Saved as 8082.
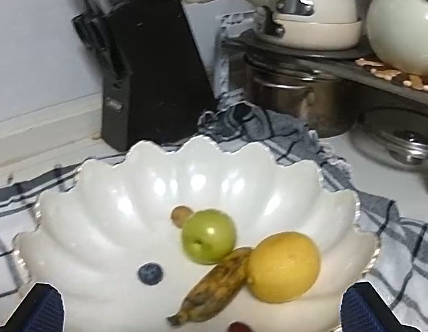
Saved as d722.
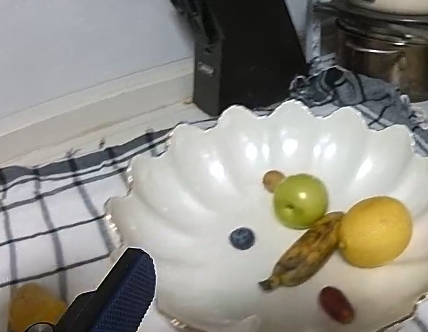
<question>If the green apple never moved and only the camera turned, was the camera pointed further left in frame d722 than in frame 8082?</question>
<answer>yes</answer>
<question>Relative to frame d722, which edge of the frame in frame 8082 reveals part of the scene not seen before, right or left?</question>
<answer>right</answer>
